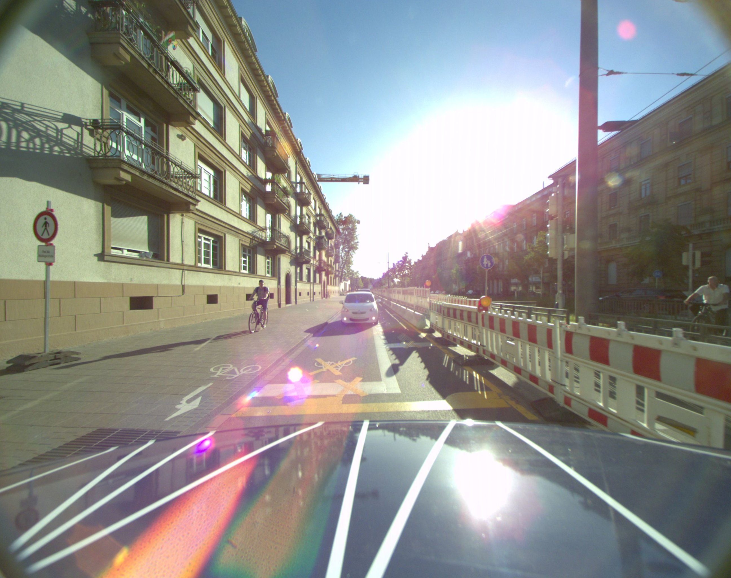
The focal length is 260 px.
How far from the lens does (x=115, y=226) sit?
744 cm

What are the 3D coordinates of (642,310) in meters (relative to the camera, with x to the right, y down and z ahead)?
(15.50, 1.02, 14.47)

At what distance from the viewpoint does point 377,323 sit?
1231 cm

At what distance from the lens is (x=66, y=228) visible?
19.8ft

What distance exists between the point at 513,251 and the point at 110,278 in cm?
5717

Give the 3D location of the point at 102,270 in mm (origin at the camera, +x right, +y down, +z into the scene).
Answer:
(-7111, -579, 6896)

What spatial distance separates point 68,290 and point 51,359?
2132 mm

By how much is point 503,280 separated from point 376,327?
52.2 m

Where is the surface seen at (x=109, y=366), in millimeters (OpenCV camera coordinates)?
(-5183, 1506, 5175)

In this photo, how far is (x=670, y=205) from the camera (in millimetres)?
24505

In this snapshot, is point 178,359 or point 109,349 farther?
point 109,349

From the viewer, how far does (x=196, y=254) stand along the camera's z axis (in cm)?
1064

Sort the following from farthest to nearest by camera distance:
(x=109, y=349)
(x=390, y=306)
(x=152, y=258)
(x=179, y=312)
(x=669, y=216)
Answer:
(x=669, y=216) → (x=390, y=306) → (x=179, y=312) → (x=152, y=258) → (x=109, y=349)

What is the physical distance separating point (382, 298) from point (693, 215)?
96.8 ft

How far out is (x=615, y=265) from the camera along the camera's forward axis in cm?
3015

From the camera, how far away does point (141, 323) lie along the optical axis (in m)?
8.05

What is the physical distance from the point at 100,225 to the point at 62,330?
2.79m

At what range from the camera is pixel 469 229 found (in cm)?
7426

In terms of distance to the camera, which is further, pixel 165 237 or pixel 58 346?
pixel 165 237

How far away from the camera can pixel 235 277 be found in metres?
13.6

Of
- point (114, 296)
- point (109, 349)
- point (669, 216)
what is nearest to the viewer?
point (109, 349)

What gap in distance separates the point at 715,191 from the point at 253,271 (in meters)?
37.1

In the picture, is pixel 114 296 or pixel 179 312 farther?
pixel 179 312
